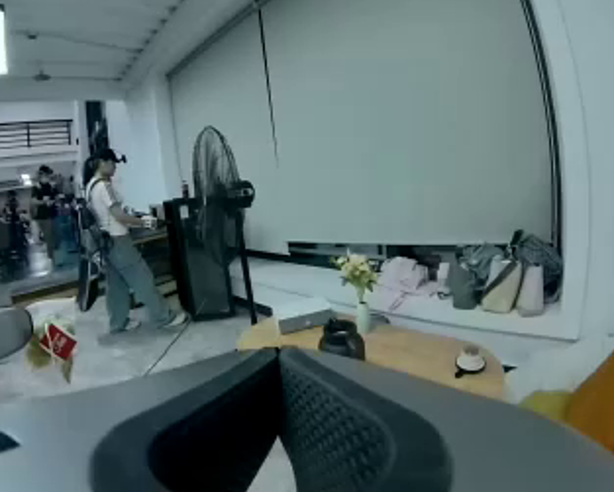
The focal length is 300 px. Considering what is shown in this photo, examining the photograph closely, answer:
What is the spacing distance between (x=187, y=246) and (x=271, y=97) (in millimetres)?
1348

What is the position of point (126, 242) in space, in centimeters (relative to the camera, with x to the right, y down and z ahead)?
(-136.8, -0.9, 203.0)

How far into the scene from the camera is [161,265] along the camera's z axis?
303.4cm

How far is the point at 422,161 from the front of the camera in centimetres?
150.5

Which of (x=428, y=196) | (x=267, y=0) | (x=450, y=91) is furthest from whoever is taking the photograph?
(x=267, y=0)

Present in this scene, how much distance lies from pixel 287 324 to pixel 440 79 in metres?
1.398

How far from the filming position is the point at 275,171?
2.199m

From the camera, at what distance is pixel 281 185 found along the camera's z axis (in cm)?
220.2

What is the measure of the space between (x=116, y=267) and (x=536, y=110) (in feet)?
9.202

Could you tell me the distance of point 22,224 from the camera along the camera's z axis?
3.236 meters

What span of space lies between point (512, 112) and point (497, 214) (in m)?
0.497

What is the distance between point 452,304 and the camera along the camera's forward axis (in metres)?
1.411

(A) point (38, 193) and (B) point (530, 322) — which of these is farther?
(A) point (38, 193)

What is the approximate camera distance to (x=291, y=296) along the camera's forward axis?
2145 millimetres

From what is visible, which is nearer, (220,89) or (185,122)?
(220,89)

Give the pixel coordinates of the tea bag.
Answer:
[57,344]

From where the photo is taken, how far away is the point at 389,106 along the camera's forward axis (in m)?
1.524

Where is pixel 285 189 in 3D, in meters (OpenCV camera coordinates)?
(-0.160, -0.426, 2.187)
